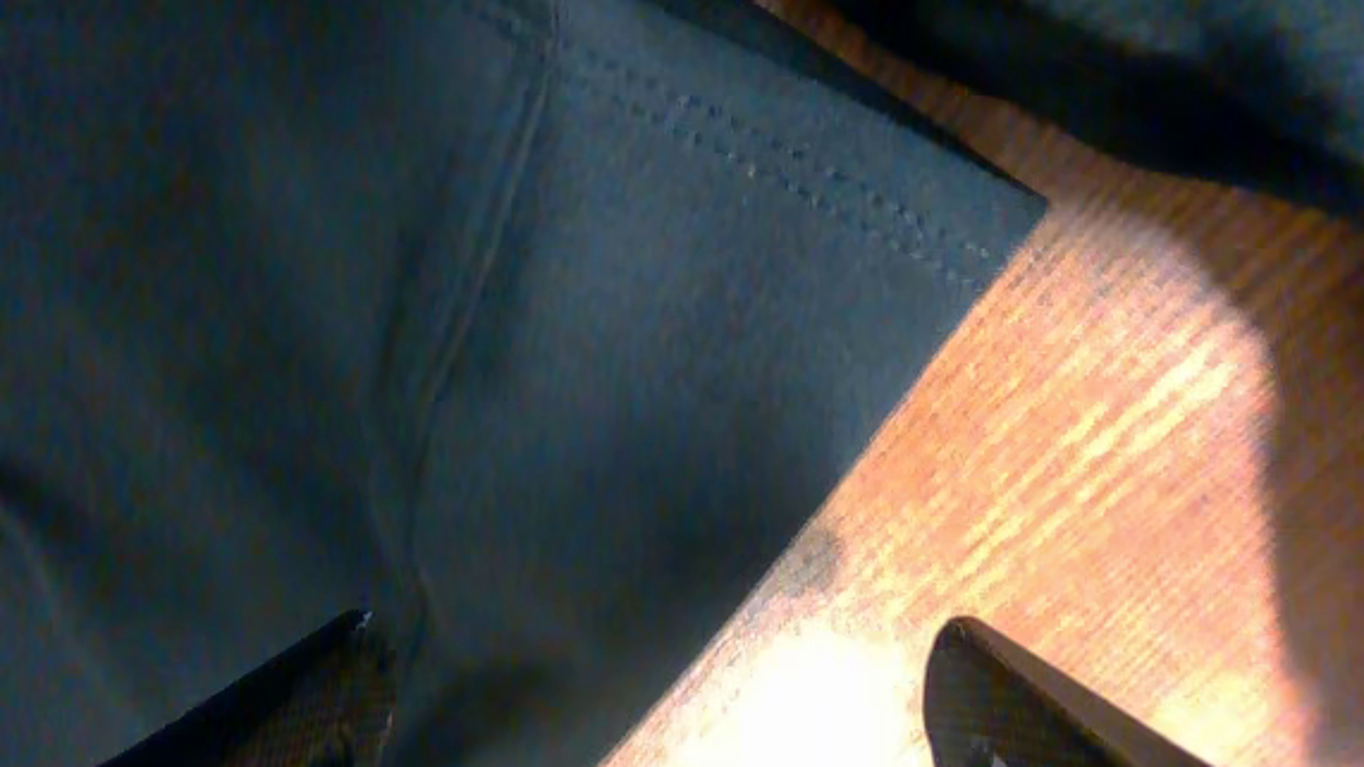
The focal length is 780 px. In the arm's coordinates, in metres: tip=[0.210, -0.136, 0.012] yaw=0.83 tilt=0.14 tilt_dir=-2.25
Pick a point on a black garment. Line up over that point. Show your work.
Black garment: at (438, 290)
Going straight down, the gripper lands at: (675, 552)
Error right in the picture ≈ -0.032 m
Error up in the picture ≈ 0.038 m
Picture right, in the arm's axes = (cos(yaw), sin(yaw)) = (cos(0.83), sin(0.83)) = (0.675, 0.738)
Picture up, in the arm's axes = (-sin(yaw), cos(yaw)) = (-0.738, 0.675)
Move = error right * picture right + error up * picture up = -0.032 * (0.675, 0.738) + 0.038 * (-0.738, 0.675) = (-0.050, 0.002) m
Target = tip + move = (0.210, -0.136) + (-0.050, 0.002) = (0.160, -0.134) m
Distance to move = sqrt((-0.050)^2 + 0.002^2) = 0.050 m
Lined up before moving (within 0.02 m)? 0.050 >= 0.02, so no
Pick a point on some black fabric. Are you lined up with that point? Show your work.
Black fabric: at (1267, 39)
Going straight down, the gripper lands at: (675, 552)
Error right in the picture ≈ 0.040 m
Error up in the picture ≈ 0.070 m
Picture right, in the arm's axes = (cos(yaw), sin(yaw)) = (cos(0.83), sin(0.83)) = (0.675, 0.738)
Picture up, in the arm's axes = (-sin(yaw), cos(yaw)) = (-0.738, 0.675)
Move = error right * picture right + error up * picture up = 0.040 * (0.675, 0.738) + 0.070 * (-0.738, 0.675) = (-0.025, 0.077) m
Target = tip + move = (0.210, -0.136) + (-0.025, 0.077) = (0.185, -0.059) m
Distance to move = sqrt((-0.025)^2 + 0.077^2) = 0.081 m
Lined up (within 0.02 m)? 0.081 >= 0.02, so no
